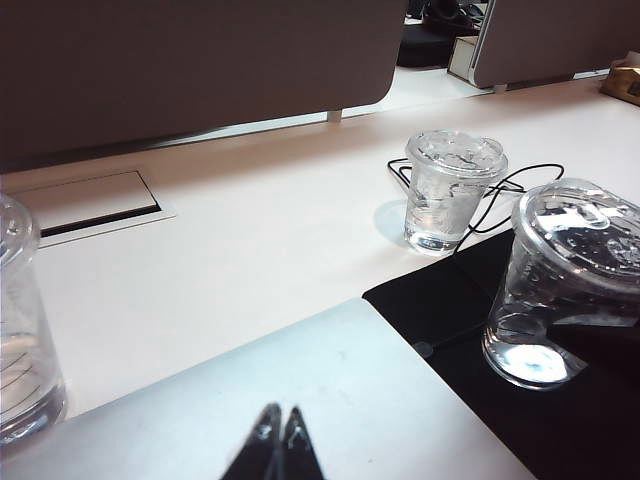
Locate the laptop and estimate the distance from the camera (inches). (329, 400), 12.1 inches
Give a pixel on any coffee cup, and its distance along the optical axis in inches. (566, 270), 9.8 inches
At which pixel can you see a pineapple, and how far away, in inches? no pineapple visible
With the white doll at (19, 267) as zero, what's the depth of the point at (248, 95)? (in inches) white doll not found
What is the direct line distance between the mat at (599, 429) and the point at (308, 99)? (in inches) around 20.8 inches
